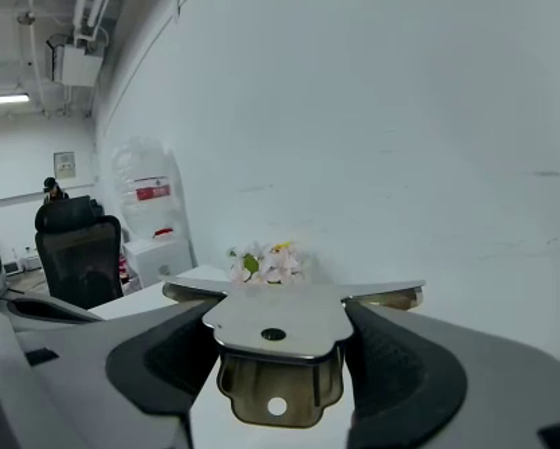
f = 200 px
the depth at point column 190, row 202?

That's 93.8 centimetres.

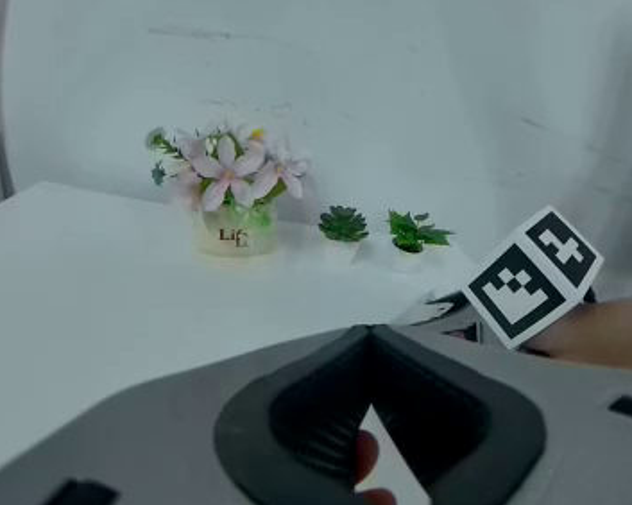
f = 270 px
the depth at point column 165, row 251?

That's 37.8 centimetres.

